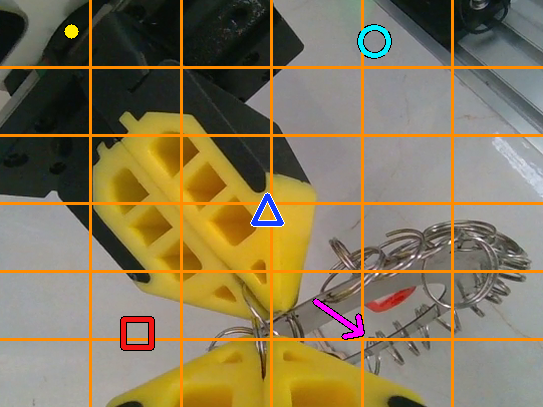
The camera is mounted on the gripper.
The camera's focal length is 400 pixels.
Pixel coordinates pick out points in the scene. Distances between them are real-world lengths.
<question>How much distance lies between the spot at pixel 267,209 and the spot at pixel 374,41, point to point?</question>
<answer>29.2 cm.</answer>
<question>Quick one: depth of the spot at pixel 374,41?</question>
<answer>33.9 cm.</answer>
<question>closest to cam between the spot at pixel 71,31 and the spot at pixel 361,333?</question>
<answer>The spot at pixel 71,31.</answer>
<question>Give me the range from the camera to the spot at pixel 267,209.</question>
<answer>9.8 cm.</answer>
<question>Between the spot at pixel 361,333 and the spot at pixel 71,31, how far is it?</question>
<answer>23.3 cm.</answer>
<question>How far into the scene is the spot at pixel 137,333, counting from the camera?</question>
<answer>34.4 cm.</answer>
